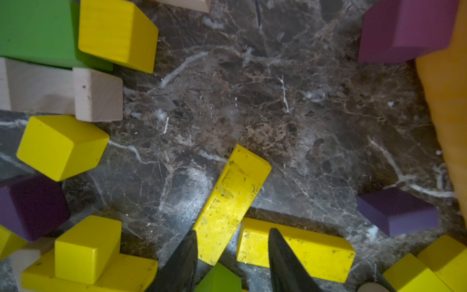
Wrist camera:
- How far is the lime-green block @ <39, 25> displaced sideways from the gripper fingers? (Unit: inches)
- left by 4.3in
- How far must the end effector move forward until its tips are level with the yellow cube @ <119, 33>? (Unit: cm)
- 4.4cm
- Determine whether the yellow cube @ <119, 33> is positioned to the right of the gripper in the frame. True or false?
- false
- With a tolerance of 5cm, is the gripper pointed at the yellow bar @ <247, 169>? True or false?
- true
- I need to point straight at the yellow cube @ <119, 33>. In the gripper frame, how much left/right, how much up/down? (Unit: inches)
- left by 2.5in; up by 3.9in
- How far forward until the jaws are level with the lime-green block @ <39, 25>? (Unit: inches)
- 1.8in
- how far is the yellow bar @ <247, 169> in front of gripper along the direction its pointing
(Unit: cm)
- 3.7cm
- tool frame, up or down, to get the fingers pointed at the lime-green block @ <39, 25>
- up
